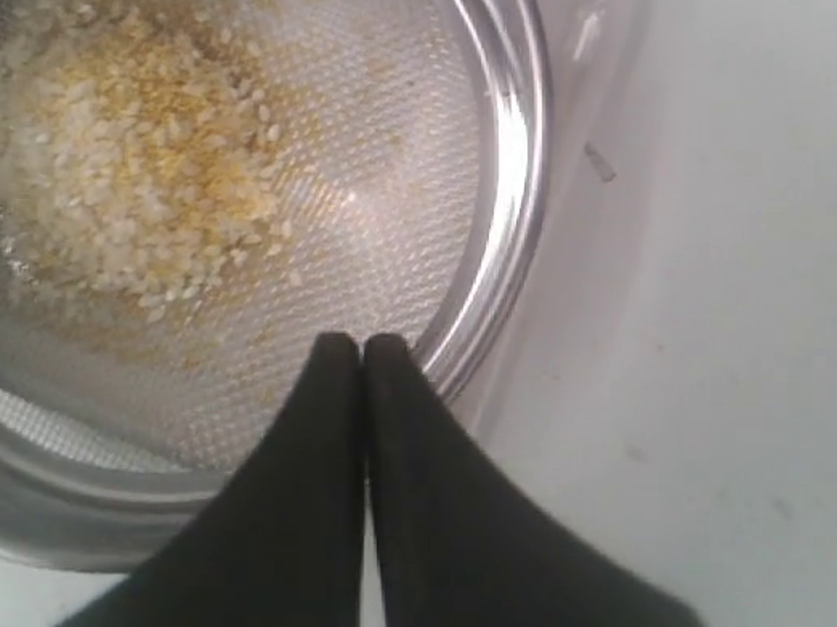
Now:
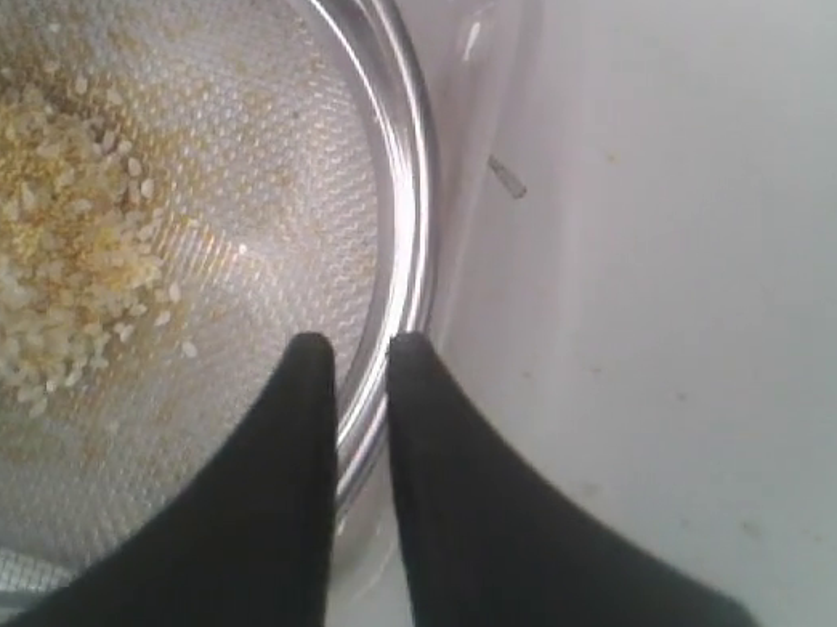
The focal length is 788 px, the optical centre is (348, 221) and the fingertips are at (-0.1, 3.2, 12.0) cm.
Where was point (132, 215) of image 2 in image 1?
[257, 155]
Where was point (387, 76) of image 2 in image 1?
[504, 53]
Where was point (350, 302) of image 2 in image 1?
[443, 255]
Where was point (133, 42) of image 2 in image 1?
[276, 2]
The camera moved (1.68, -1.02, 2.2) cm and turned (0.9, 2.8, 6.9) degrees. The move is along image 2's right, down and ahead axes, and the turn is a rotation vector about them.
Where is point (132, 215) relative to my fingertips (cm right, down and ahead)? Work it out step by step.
In image 1: (257, 155)
Lens distortion: small
Without the rotation = (257, 155) rotated by (-0.9, -2.8, -6.9) degrees = (211, 181)
Disparity in x = 211 - 132 = 79 px
Pixels from centre = 211 - 348 = -137 px
Depth = (focal length * move right - pixels from centre * move ahead) / disparity = (788 * 1.68 - (-137) * 2.2) / 79 = (1323.84 - (-301.4)) / 79 = 1625.24 / 79 = 20.6 cm
Right of the camera = (x - centre x) * depth / focal length = (132 - 348) * 20.6 / 788 = -5.6 cm
Down from the camera = (y - centre y) * depth / focal length = (215 - 221) * 20.6 / 788 = -0.2 cm
Offset = (right, down, depth) - fingertips = (-5.6, -0.2, 20.6) - (-0.1, 3.2, 12.0) = (-5.5, -3.4, 8.6) cm
Is that point where the fingertips would close? no
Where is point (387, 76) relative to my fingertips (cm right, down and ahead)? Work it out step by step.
In image 1: (504, 53)
Lens distortion: small
Without the rotation = (504, 53) rotated by (-0.9, -2.8, -6.9) degrees = (444, 52)
Disparity in x = 444 - 387 = 57 px
Pixels from centre = 444 - 348 = 96 px
Depth = (focal length * move right - pixels from centre * move ahead) / disparity = (788 * 1.68 - 96 * 2.2) / 57 = (1323.84 - 211.2) / 57 = 1112.64 / 57 = 19.5 cm
Right of the camera = (x - centre x) * depth / focal length = (387 - 348) * 19.5 / 788 = 1.0 cm
Down from the camera = (y - centre y) * depth / focal length = (76 - 221) * 19.5 / 788 = -3.6 cm
Offset = (right, down, depth) - fingertips = (1.0, -3.6, 19.5) - (-0.1, 3.2, 12.0) = (1.1, -6.8, 7.5) cm
Is that point where the fingertips would close? no
